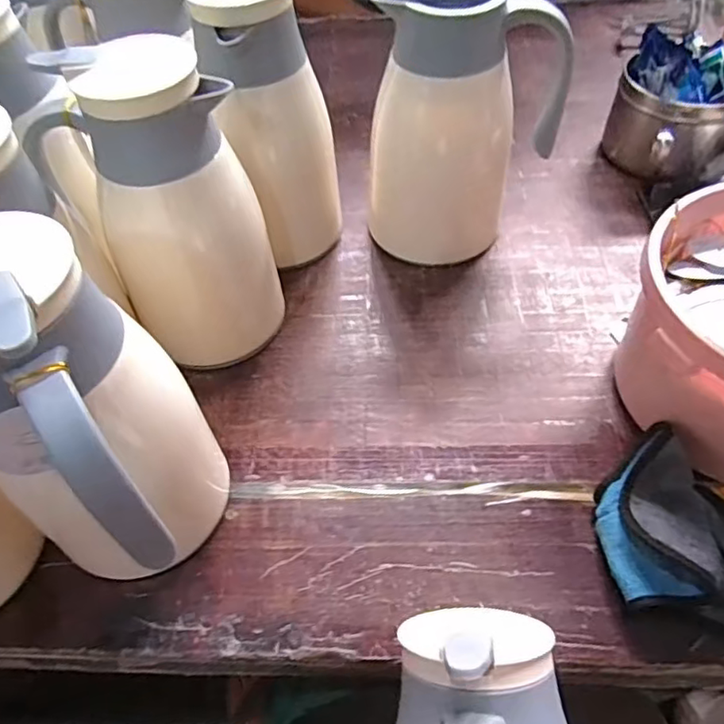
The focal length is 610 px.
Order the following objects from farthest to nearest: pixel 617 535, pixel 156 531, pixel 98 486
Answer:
1. pixel 617 535
2. pixel 156 531
3. pixel 98 486

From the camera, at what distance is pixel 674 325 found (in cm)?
41.3

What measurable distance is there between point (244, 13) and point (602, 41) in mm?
680

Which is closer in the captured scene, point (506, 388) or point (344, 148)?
point (506, 388)

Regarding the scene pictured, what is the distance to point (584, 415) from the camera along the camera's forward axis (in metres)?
0.525

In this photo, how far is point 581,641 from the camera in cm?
40.9

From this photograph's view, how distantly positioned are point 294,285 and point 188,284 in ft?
0.501

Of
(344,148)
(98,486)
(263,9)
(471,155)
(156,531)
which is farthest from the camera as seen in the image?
(344,148)

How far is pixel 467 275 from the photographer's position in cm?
64.1

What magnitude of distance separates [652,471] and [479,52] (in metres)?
0.359

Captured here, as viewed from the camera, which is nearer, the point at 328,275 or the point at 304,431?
the point at 304,431

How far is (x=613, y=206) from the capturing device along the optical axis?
0.700m

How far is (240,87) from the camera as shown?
1.712 feet

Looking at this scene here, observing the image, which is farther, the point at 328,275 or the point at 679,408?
the point at 328,275

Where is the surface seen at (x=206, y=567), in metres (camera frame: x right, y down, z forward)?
(-0.116, 0.152, 0.442)

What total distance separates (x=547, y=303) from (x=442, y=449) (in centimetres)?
20.0

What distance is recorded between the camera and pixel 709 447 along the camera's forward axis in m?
0.459

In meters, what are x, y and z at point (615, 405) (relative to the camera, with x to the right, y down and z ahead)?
(0.212, 0.037, 0.529)

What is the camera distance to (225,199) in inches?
18.86

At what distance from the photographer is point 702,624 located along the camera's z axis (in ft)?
1.374

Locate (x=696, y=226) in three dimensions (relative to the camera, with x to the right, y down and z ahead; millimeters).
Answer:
(275, -111, 529)

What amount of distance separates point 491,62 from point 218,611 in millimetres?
486

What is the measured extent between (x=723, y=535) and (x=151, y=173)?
467mm
